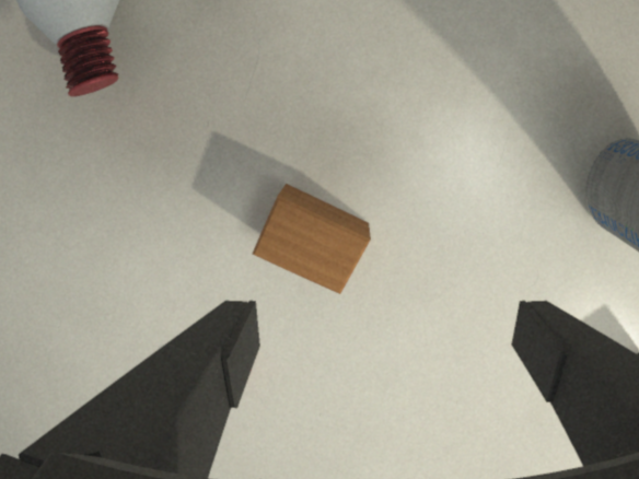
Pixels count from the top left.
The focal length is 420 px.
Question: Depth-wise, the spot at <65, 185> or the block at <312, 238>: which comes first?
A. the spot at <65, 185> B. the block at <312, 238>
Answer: B

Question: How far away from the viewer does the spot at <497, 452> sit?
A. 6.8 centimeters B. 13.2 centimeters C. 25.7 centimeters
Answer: C

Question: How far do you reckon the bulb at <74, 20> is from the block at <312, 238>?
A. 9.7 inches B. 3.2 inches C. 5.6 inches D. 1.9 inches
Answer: C

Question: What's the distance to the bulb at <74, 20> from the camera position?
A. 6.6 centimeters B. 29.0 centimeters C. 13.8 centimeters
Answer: C

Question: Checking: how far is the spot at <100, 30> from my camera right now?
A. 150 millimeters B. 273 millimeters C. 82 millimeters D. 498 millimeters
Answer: A

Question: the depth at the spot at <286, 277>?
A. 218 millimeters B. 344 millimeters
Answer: A

